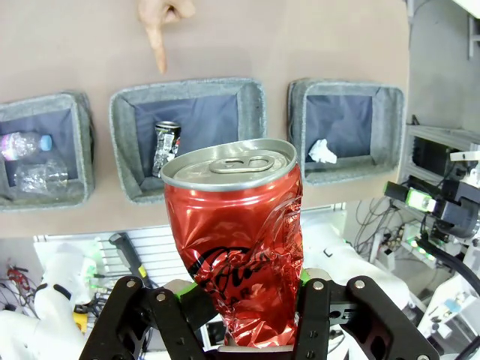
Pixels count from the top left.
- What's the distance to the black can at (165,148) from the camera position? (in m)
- 0.512 m, roughly.
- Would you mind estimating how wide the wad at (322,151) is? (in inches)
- Looks like 1.9 in.
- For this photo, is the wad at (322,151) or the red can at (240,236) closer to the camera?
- The red can is closer to the camera.
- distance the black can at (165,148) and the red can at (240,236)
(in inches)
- Looks like 17.9 in.
